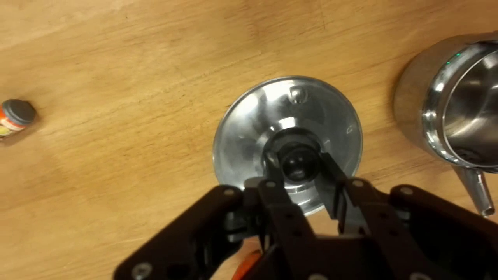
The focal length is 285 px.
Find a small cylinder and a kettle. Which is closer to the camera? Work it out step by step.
Small cylinder: at (17, 113), depth ≈ 27.6 cm
Kettle: at (420, 101), depth ≈ 24.0 cm
Compare the depths: 24.0 < 27.6
Closer to the camera: kettle
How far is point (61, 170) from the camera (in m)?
0.315
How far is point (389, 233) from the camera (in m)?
0.089
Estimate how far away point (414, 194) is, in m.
0.118
